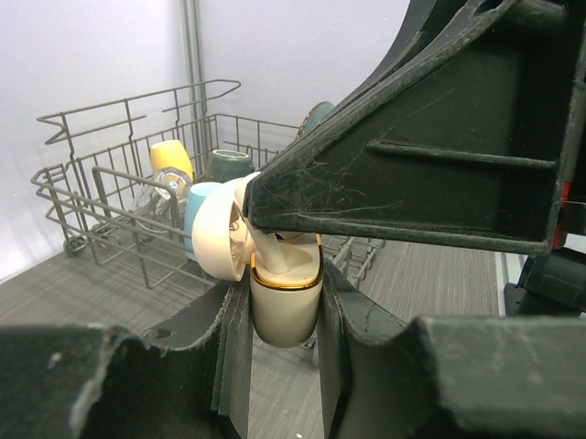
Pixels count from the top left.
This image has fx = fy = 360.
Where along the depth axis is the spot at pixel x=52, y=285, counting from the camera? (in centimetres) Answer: 54.3
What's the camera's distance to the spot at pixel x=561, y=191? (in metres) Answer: 0.092
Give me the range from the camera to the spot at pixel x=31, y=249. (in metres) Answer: 0.618
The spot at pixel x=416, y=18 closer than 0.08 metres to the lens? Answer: Nope.
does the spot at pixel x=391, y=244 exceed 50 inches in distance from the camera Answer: Nope.
